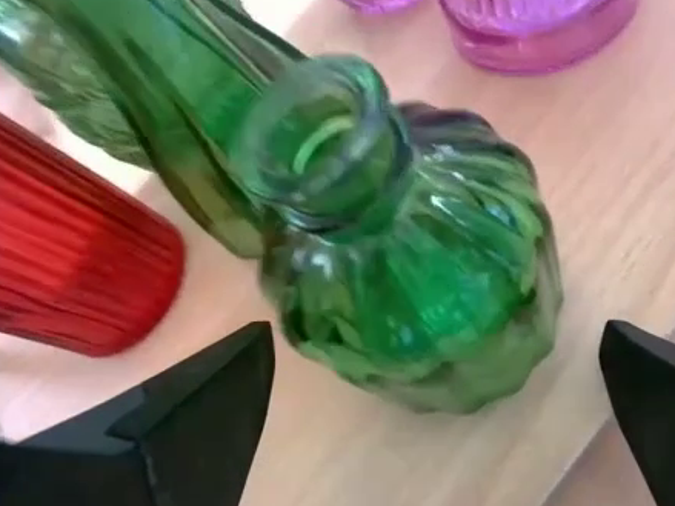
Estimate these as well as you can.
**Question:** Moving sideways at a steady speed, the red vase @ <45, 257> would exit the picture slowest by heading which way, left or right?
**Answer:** right

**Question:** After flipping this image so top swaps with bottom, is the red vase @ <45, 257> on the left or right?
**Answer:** left

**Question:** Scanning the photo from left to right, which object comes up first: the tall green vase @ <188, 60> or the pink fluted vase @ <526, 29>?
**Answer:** the tall green vase

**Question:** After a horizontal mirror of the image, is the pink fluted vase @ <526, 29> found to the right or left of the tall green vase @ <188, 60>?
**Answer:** left

